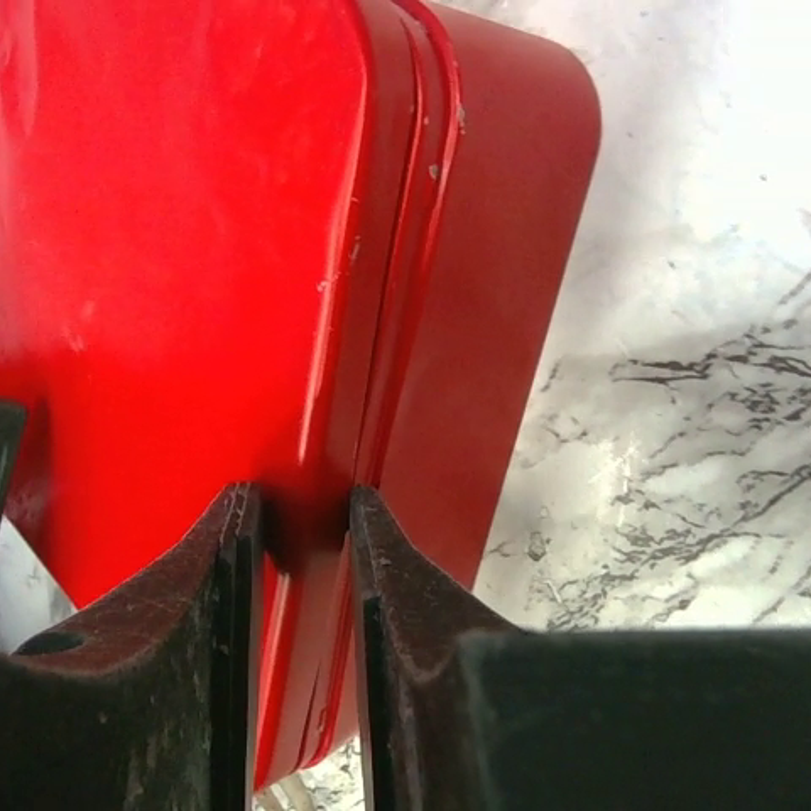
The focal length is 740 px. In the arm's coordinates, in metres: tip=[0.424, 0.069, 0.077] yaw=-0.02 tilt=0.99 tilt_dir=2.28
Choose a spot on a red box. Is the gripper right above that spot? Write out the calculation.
Red box: at (156, 252)
Spot straight below the gripper: (492, 444)
Error right in the picture ≈ -0.038 m
Error up in the picture ≈ 0.050 m
Picture right, in the arm's axes = (cos(yaw), sin(yaw)) = (cos(-0.02), sin(-0.02)) = (1.000, -0.020)
Picture up, in the arm's axes = (-sin(yaw), cos(yaw)) = (0.020, 1.000)
Move = error right × picture right + error up × picture up = -0.038 × (1.000, -0.020) + 0.050 × (0.020, 1.000) = (-0.037, 0.051) m
Target = tip + move = (0.424, 0.069) + (-0.037, 0.051) = (0.387, 0.120) m
Length of the move = √((-0.037)² + 0.051²) = 0.063 m
Lined up (within 0.02 m)? 0.063 ≥ 0.02, so no
